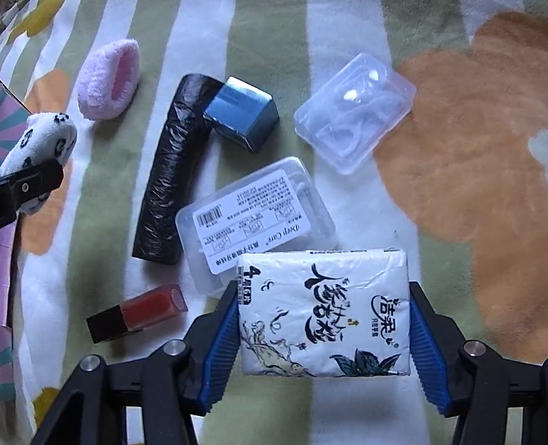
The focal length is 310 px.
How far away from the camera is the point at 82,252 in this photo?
0.26 metres

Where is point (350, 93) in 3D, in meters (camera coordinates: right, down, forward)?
(0.059, -0.104, 0.221)

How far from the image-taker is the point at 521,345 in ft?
0.48

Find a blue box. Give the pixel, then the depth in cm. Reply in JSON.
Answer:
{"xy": [242, 115], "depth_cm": 20.4}

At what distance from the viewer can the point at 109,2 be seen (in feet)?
1.04

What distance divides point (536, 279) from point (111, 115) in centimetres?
41.8

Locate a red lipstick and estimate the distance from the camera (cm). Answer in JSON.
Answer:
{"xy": [138, 314], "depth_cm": 20.6}

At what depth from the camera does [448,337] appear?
75 millimetres

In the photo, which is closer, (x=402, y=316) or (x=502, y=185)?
(x=402, y=316)

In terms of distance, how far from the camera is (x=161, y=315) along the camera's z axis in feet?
0.67

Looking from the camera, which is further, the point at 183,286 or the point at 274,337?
the point at 183,286

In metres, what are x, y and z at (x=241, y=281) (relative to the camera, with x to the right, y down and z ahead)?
(-0.012, 0.021, 0.108)

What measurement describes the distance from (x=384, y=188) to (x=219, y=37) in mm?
224

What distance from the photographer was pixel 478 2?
17.9 cm

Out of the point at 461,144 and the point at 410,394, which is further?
the point at 461,144

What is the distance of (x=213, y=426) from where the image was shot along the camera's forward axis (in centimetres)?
18.0

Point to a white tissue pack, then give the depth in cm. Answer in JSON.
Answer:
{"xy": [323, 314], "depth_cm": 9.9}

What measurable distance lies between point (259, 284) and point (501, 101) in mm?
240

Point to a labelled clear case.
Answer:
(257, 220)

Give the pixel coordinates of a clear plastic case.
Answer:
(353, 117)

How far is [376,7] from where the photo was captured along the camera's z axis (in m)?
0.22

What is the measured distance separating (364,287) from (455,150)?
158mm

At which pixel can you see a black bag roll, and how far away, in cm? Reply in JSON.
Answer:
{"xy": [175, 164], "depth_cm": 22.2}
